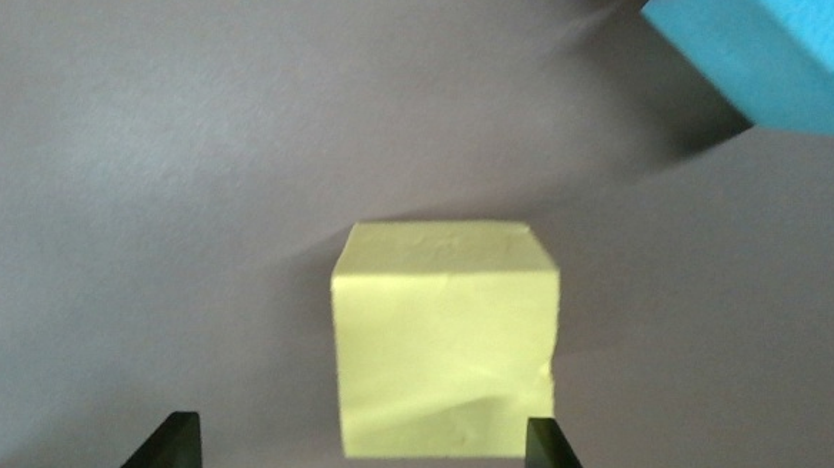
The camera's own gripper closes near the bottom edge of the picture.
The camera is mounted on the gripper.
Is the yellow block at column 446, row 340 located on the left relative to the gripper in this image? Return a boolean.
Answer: false
